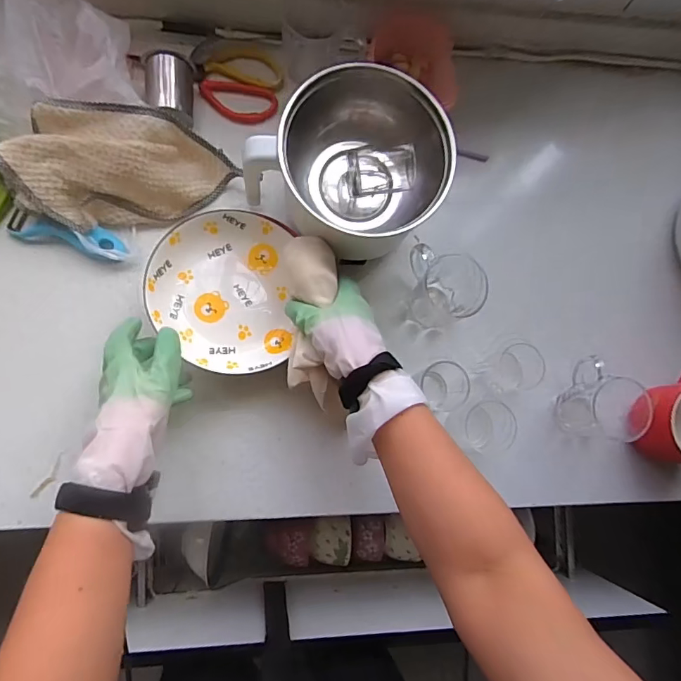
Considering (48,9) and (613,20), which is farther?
(613,20)

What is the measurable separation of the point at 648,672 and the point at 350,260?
1.196m

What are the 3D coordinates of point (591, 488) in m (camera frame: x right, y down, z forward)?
(0.312, 0.187, 0.565)

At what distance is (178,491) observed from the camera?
1.624ft

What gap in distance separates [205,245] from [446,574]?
407mm

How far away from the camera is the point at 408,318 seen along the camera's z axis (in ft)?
1.868

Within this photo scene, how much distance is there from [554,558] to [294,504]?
548 millimetres

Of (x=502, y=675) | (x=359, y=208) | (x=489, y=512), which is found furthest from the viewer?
(x=359, y=208)

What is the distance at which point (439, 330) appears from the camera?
1.843 feet

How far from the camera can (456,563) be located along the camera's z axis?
33.2 centimetres

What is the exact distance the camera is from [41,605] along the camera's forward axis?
0.288m

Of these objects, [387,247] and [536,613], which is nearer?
[536,613]

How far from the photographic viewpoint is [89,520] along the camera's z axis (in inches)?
12.58

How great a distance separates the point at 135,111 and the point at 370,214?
26.2 cm

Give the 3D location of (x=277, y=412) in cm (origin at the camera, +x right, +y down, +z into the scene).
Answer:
(-7.5, 8.8, 53.9)

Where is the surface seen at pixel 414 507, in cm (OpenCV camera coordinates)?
(6.1, 13.7, 36.4)

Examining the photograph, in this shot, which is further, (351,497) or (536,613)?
(351,497)

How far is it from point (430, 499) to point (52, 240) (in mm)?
487

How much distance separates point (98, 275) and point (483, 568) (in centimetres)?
48.6

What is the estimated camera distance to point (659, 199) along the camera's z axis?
658mm

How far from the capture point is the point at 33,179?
0.479 meters

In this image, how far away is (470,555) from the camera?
328mm

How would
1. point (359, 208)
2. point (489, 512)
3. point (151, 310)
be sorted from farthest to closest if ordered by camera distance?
1. point (359, 208)
2. point (151, 310)
3. point (489, 512)
